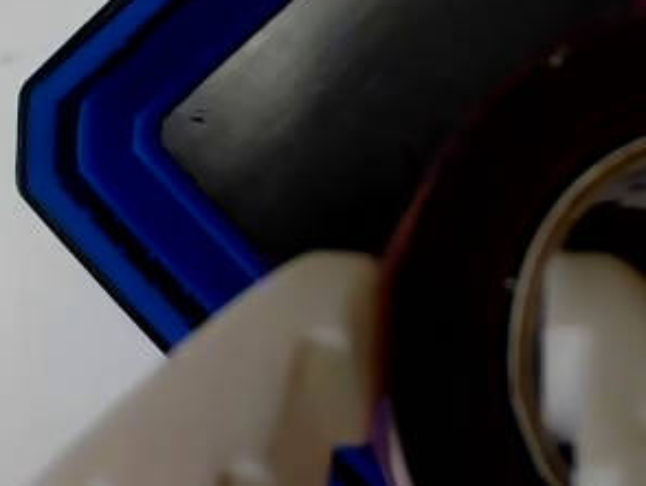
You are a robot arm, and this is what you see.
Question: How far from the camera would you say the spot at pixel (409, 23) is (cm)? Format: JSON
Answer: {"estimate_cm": 21.8}

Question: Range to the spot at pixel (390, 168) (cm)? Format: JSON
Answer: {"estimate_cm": 22.2}

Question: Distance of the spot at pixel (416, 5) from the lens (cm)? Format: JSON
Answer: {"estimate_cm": 21.8}

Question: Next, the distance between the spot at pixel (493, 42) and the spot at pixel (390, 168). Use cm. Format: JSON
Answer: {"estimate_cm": 4.8}

